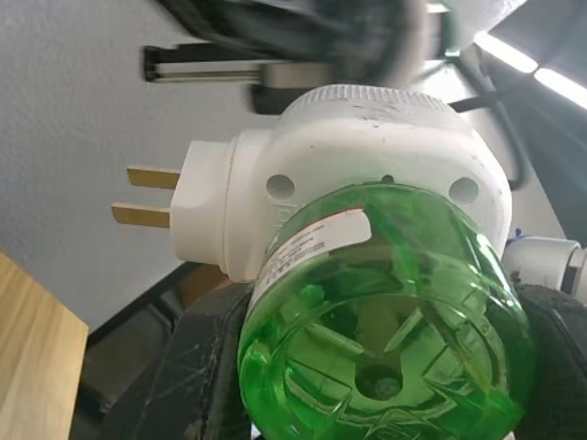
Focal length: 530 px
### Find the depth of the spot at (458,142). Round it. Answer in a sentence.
From the lens, the spot at (458,142) is about 10 cm away.

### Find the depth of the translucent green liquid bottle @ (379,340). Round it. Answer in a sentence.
From the lens, the translucent green liquid bottle @ (379,340) is about 7 cm away.

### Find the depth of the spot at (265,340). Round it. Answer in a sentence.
From the lens, the spot at (265,340) is about 7 cm away.

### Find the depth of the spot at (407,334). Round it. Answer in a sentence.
From the lens, the spot at (407,334) is about 7 cm away.

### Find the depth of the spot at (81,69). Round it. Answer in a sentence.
From the lens, the spot at (81,69) is about 61 cm away.

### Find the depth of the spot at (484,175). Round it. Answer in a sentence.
From the lens, the spot at (484,175) is about 9 cm away.

